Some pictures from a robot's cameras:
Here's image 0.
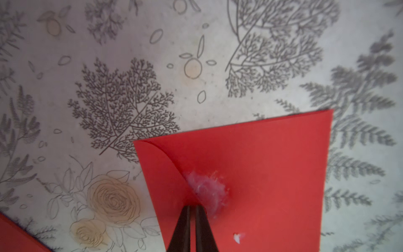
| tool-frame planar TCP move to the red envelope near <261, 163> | Right: 1.4 in / up: 1.5 in. |
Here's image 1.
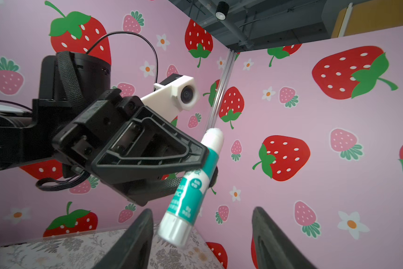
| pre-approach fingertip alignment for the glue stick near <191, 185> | Left: 0.3 in / up: 0.0 in. |
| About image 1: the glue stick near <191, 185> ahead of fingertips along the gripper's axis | 0.9 in. |
